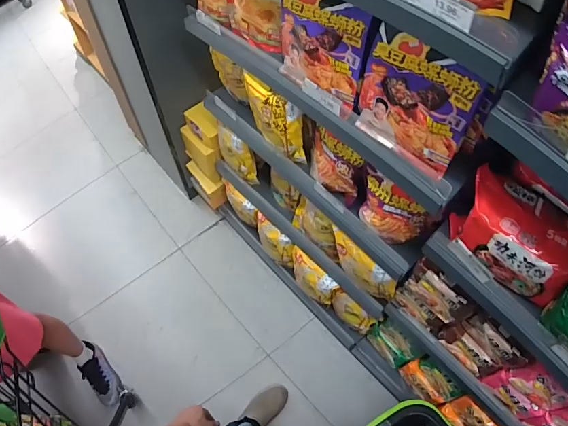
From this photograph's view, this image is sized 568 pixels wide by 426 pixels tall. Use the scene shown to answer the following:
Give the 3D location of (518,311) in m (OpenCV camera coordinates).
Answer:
(0.463, 0.202, 0.706)

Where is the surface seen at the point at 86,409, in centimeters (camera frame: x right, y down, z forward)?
(-76.3, 82.9, 142.1)

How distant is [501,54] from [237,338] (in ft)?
4.71

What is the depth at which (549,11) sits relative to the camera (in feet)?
1.62

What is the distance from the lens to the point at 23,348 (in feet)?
3.00

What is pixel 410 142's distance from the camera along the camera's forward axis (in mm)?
701

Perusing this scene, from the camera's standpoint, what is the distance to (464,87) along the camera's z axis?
561 millimetres

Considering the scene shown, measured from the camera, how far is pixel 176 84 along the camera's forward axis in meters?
1.36

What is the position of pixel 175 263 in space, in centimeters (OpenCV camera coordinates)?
(-46.4, 22.2, 175.5)

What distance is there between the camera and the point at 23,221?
1.89m

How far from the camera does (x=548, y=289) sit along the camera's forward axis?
0.65m

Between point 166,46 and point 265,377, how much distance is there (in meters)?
1.24

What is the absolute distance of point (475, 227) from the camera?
2.254ft

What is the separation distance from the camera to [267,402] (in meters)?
1.42
